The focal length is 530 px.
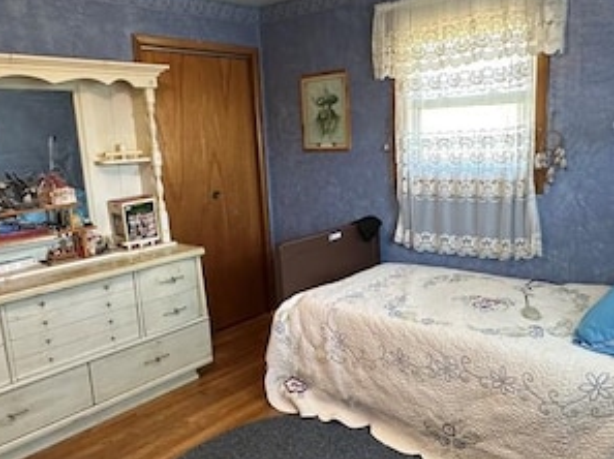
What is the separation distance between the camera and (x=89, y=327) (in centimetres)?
273

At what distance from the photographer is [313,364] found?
269 centimetres

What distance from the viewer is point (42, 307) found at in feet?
8.42

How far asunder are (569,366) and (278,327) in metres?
1.46

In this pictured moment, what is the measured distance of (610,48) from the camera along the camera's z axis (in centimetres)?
240

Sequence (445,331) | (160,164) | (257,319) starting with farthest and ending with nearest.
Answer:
(257,319) > (160,164) > (445,331)

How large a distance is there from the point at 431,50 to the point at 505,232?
111 centimetres

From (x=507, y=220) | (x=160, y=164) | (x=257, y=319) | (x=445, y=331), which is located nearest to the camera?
(x=445, y=331)

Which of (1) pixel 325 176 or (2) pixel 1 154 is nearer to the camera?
(2) pixel 1 154

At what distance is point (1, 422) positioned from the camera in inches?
96.0

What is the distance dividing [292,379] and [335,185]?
4.67ft

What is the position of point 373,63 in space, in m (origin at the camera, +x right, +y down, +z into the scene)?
(0.43, -1.03, 3.26)

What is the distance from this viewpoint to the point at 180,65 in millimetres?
3564

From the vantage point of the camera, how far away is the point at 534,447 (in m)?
1.90

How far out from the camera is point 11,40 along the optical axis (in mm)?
2849

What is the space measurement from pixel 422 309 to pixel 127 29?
95.1 inches

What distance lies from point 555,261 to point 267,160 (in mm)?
2226

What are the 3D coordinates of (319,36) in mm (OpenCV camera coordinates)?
(102, -1299, 3559)

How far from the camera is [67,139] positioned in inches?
121

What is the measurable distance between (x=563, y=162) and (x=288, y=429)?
1912 mm

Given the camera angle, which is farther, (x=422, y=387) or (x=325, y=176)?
(x=325, y=176)

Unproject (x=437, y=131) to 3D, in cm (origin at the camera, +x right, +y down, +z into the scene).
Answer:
(77, -57, 303)

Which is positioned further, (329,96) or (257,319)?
(257,319)
